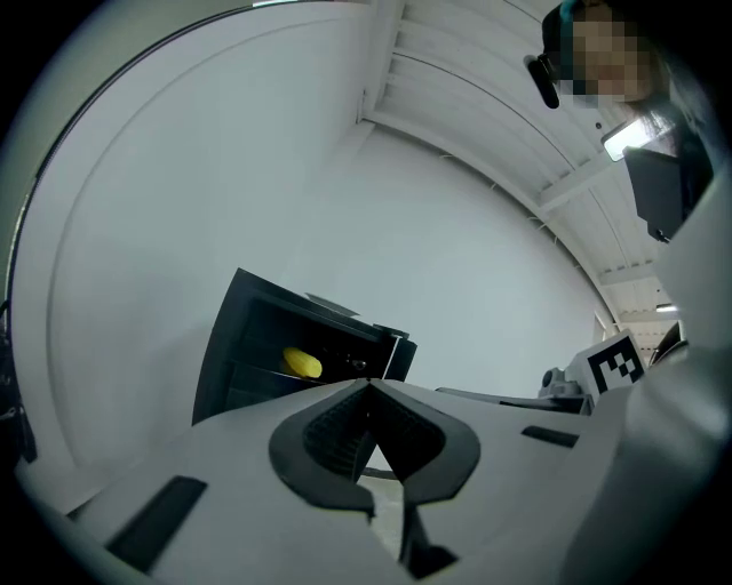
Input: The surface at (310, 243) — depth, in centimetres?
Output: about 104.2 centimetres
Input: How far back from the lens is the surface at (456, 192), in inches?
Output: about 48.8 inches
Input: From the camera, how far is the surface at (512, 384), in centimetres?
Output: about 113.2 centimetres
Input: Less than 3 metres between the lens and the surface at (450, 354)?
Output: yes
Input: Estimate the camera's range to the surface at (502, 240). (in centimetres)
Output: about 125.4 centimetres
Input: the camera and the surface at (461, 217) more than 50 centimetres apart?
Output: yes
